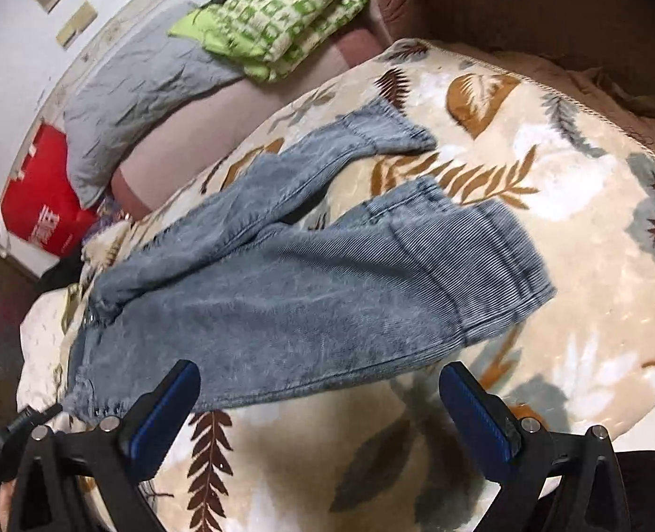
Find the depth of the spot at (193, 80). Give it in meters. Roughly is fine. 0.50
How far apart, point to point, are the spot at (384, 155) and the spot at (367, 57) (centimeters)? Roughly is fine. 47
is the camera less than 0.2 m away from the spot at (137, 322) no
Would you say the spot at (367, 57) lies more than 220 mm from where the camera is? yes
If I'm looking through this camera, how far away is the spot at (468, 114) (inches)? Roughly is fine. 10
